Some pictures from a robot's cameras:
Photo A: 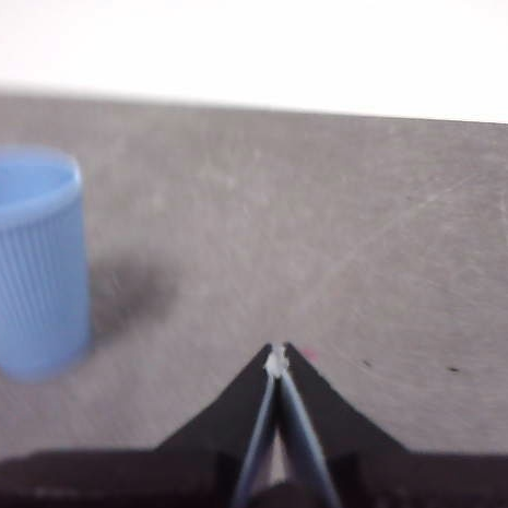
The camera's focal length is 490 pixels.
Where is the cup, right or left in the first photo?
Left.
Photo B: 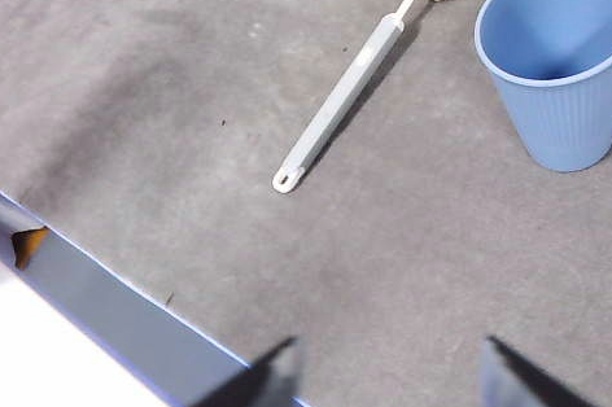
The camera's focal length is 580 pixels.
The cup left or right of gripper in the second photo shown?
Right.
